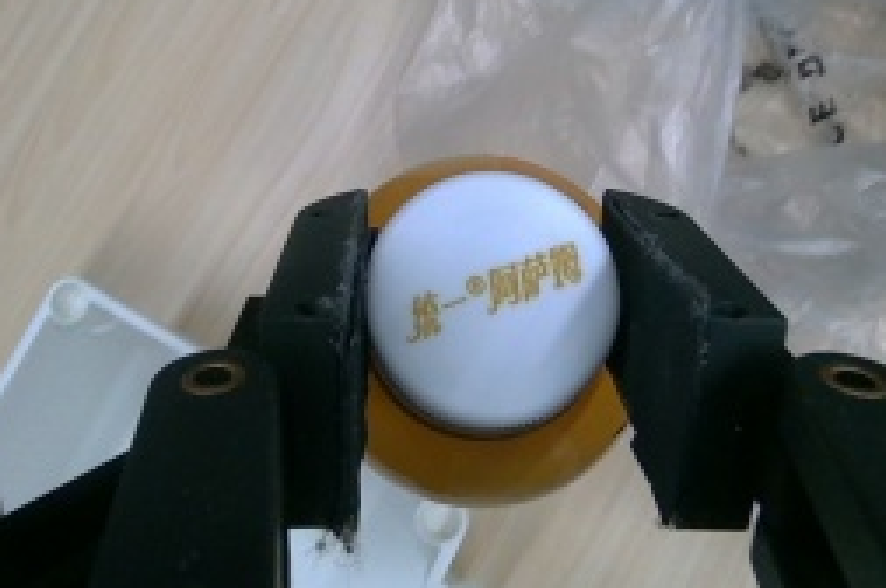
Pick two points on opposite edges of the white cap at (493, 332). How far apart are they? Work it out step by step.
Actual size ≈ 3.1 cm
Edges: (493, 173), (493, 432)
Size in the image = 432 - 173 = 259 px
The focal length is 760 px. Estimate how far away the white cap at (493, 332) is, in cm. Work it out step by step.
Depth = focal length * actual size / size in the image = 760 * 3.1 / 259 = 9.1 cm
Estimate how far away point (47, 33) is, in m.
0.431
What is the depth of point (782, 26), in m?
0.370
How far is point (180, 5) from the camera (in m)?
0.425
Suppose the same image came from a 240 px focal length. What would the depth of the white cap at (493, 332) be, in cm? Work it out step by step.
Depth = focal length * actual size / size in the image = 240 * 3.1 / 259 = 2.9 cm
